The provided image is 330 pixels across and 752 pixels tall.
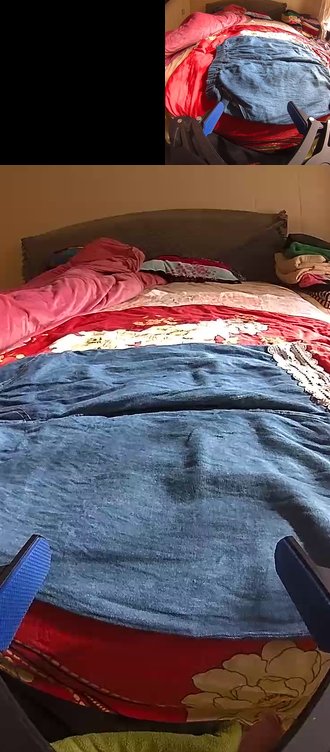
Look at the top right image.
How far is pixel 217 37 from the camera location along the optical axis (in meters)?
0.339

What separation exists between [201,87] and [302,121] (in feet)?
0.704

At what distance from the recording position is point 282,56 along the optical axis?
0.744 feet

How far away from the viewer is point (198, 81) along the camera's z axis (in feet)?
0.602

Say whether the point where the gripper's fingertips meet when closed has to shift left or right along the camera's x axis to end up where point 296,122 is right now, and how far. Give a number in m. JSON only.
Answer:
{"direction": "right", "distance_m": 0.045}

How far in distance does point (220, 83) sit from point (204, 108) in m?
0.075

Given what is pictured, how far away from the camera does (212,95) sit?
154mm

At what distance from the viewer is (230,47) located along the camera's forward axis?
255mm

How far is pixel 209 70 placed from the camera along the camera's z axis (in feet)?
0.578

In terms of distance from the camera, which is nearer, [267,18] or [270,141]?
[270,141]

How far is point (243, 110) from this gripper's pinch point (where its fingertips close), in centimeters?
2.6

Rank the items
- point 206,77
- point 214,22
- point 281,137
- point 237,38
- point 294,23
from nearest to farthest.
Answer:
point 281,137
point 206,77
point 237,38
point 214,22
point 294,23

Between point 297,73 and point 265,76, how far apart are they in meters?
0.101

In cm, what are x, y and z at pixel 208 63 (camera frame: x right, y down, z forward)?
(-12.4, -6.0, 22.1)

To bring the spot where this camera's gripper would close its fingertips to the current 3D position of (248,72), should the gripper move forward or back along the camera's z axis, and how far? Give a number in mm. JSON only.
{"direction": "forward", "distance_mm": 41}

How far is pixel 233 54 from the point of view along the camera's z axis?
0.734ft

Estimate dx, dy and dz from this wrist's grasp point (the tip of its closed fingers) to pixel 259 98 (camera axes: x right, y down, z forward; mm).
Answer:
(10, -2, 13)

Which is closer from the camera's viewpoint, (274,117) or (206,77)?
(274,117)

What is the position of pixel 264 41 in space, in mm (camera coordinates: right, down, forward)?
(70, -179, 300)

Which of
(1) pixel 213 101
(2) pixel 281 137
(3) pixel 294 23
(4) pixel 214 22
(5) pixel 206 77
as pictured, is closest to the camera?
(2) pixel 281 137

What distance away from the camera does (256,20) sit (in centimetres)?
107.8

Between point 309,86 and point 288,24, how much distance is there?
5.883ft

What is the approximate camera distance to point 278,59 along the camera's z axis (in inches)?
8.85

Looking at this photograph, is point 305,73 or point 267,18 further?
point 267,18

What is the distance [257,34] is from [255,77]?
1.078ft

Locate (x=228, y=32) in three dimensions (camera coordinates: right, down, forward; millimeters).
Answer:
(-127, -309, 412)

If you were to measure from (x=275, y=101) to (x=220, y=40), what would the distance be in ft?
1.186
